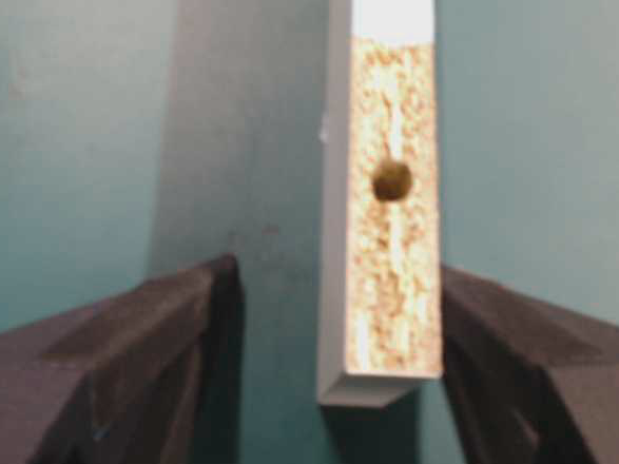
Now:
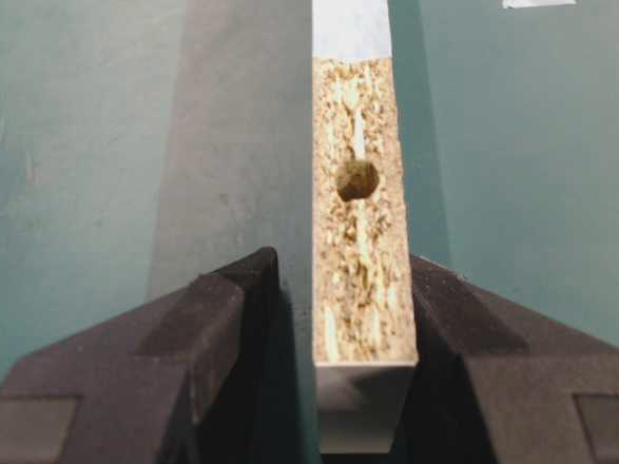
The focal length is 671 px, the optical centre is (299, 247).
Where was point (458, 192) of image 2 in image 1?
[447, 209]
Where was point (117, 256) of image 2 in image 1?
[132, 244]
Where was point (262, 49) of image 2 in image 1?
[277, 40]
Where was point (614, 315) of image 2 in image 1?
hidden
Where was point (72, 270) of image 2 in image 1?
[89, 254]
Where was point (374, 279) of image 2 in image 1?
moved
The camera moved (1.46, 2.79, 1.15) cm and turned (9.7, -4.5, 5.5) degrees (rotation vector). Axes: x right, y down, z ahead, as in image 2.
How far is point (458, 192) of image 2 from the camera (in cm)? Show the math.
Same point in image 1: (447, 209)
Lens distortion: small
Without the rotation = (447, 209) rotated by (-9.7, 4.5, -5.5) degrees = (505, 306)
Disparity in y = 306 − 192 = 114 px
Pixels from centre = 306 − 247 = 59 px
Depth = (focal length × move down − pixels from centre × move ahead) / disparity = (671 × 2.79 − 59 × 1.15) / 114 = (1872.09 − 67.85) / 114 = 1804.24 / 114 = 15.8 cm
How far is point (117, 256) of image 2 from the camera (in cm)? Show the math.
Same point in image 1: (132, 244)
Lens distortion: small
Without the rotation = (132, 244) rotated by (-9.7, 4.5, -5.5) degrees = (191, 371)
Disparity in y = 371 − 256 = 115 px
Pixels from centre = 371 − 247 = 124 px
Depth = (focal length × move down − pixels from centre × move ahead) / disparity = (671 × 2.79 − 124 × 1.15) / 115 = (1872.09 − 142.6) / 115 = 1729.49 / 115 = 15.0 cm
